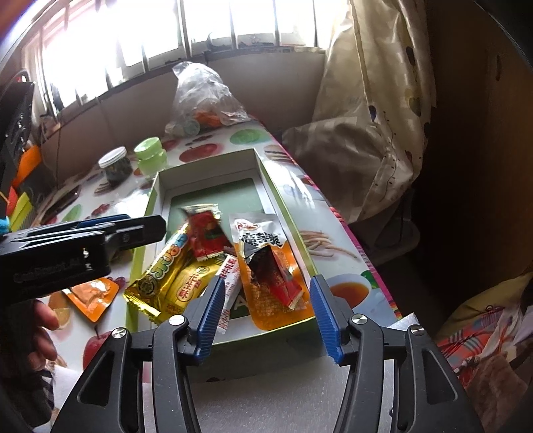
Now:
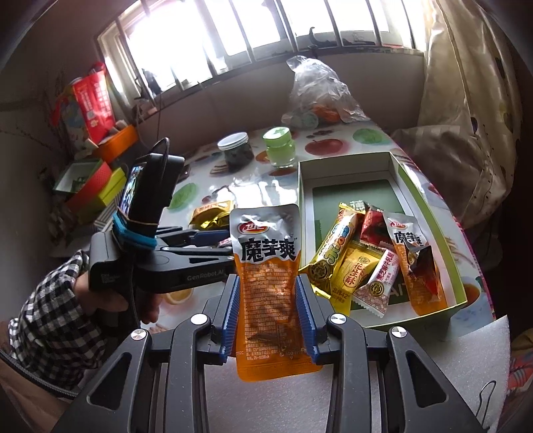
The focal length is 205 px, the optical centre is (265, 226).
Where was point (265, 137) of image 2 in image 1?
[136, 149]
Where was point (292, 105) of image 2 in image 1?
[174, 113]
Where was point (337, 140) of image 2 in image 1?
[213, 144]
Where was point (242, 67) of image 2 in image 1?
[135, 78]
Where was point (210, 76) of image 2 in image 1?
[106, 89]
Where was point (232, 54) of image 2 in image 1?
[130, 65]
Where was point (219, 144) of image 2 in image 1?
[100, 161]
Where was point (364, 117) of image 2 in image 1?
[245, 117]
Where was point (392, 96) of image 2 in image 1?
[285, 95]
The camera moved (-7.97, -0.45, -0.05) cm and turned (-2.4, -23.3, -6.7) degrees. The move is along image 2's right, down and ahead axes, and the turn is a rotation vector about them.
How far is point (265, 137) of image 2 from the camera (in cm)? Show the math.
Match in image 1: (136, 149)
Lens distortion: too large to triangulate
Depth ≈ 35.8 cm
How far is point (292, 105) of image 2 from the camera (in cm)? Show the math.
Match in image 1: (174, 113)
Lens distortion: too large to triangulate
Depth ≈ 47.1 cm
